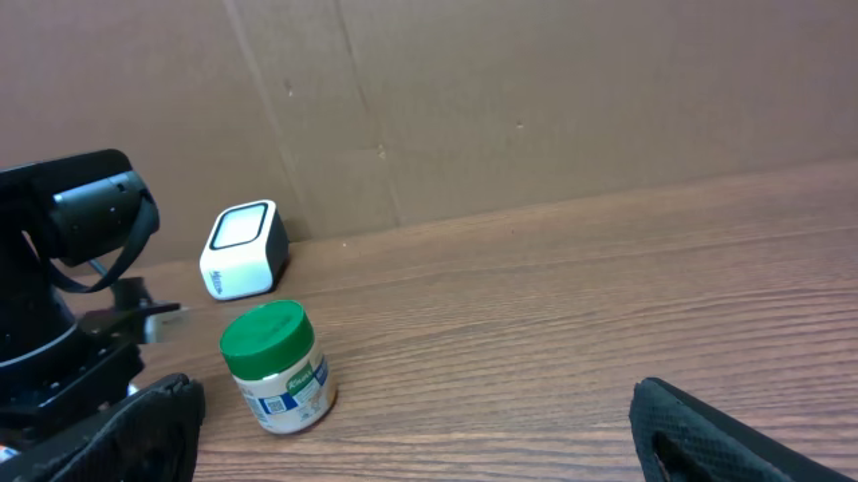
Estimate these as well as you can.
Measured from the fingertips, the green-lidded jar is 23.8 cm away.
